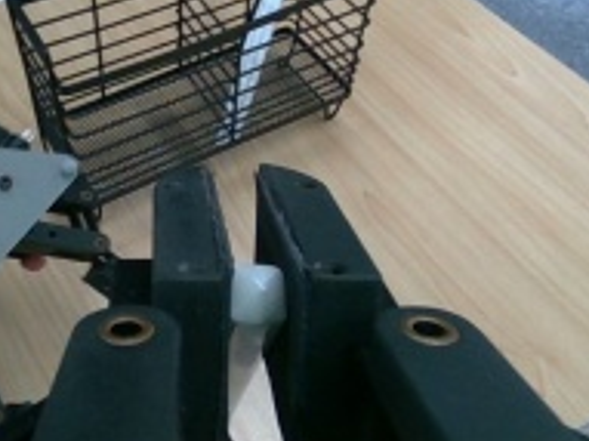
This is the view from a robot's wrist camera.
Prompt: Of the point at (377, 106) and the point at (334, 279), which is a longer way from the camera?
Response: point at (377, 106)

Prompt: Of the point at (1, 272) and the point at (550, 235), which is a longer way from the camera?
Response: point at (550, 235)

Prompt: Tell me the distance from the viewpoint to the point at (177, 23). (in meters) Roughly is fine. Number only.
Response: 0.53

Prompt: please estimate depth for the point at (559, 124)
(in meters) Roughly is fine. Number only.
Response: 0.51

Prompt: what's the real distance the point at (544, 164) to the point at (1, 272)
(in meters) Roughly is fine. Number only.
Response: 0.37

